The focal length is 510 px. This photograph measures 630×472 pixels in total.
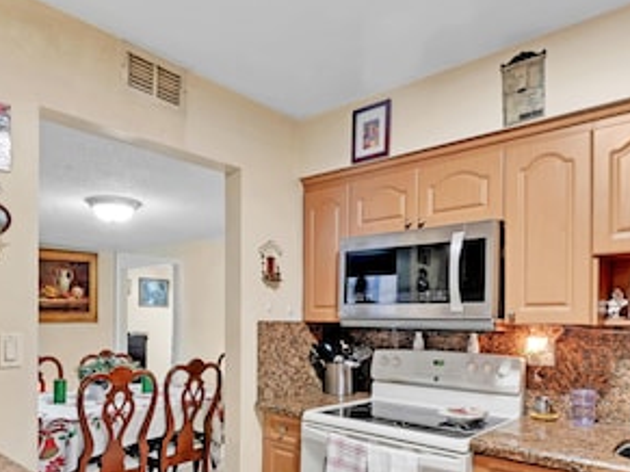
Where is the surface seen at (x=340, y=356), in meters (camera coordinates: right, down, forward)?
(0.13, 0.65, 2.62)

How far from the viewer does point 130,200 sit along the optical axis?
400 cm

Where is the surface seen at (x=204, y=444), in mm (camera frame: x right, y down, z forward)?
(-778, 1480, 3371)

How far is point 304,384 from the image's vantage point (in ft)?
8.50

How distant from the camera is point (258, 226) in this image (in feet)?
8.25

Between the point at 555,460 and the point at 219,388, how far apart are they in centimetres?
240

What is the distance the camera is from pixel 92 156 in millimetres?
3051

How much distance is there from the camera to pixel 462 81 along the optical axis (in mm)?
2243

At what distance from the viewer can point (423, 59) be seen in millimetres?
2214

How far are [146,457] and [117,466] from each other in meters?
0.18

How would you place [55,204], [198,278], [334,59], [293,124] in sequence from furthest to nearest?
1. [198,278]
2. [55,204]
3. [293,124]
4. [334,59]

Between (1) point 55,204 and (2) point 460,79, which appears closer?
(2) point 460,79

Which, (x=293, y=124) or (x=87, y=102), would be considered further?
(x=293, y=124)

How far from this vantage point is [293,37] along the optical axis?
205 centimetres

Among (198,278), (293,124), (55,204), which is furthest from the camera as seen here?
(198,278)

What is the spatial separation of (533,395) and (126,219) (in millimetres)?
3519

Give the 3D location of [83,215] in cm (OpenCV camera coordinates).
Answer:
(-203, -14, 449)

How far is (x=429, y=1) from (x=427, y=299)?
3.51 feet

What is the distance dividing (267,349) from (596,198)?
1536 millimetres

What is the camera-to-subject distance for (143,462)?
2.87 m

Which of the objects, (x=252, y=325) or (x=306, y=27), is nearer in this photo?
(x=306, y=27)

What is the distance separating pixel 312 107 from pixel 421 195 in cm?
74

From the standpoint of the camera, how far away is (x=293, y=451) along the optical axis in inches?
87.1
